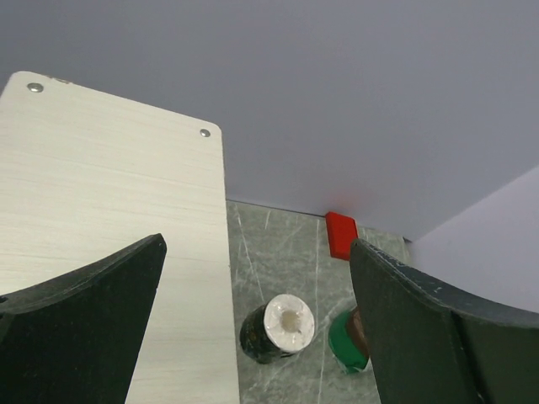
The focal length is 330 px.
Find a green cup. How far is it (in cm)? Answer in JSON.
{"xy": [347, 345], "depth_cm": 64.6}
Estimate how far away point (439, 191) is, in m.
0.85
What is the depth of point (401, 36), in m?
0.51
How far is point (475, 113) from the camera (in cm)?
64.3
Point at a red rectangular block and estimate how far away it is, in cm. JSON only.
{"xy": [340, 234], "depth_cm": 87.3}
